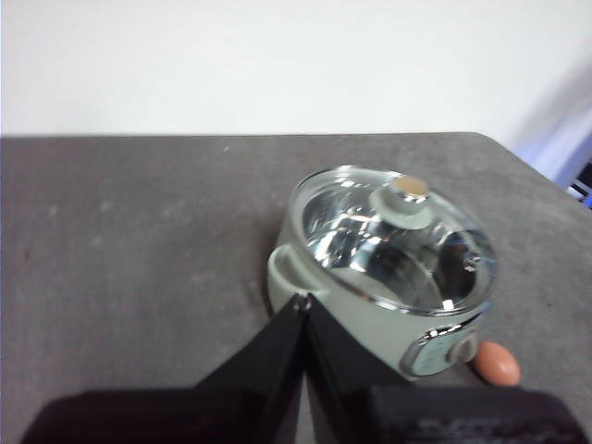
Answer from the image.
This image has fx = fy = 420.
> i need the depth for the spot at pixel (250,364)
86 mm.
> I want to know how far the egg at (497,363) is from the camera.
Maybe 490 mm.
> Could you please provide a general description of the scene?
A pale green and silver container with a knob on its shiny top rests on a dark grey surface, with a small reddish-brown, rounded object beside it. A pale wall is visible behind the surface, and part of a dark gripper appears at the bottom of the view.
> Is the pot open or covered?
The pot is covered with a lid.
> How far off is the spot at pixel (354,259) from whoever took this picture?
The depth is 599 mm.
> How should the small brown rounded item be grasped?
Gently, with light and even pressure.
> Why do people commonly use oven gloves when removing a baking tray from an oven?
They wear them to protect their hands from being burned by the hot tray.
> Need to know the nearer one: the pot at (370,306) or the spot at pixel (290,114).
Pretty sure it's the pot at (370,306).
